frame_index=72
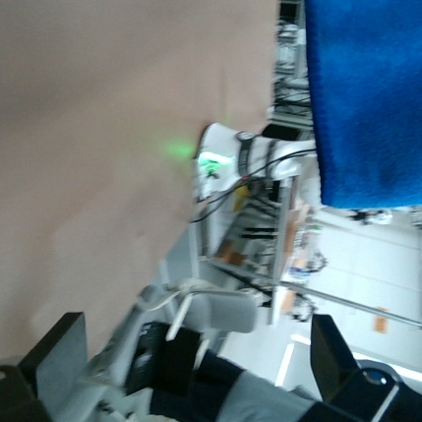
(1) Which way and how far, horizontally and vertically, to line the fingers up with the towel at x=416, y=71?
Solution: Right 0.107 meters, up 0.120 meters
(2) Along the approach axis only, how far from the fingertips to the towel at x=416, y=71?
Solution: About 0.034 meters
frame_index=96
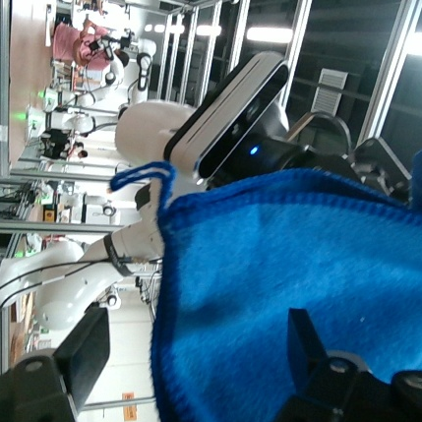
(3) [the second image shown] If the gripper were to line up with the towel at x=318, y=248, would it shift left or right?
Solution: Right
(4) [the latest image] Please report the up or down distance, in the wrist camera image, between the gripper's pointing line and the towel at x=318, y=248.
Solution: Up 0.038 meters
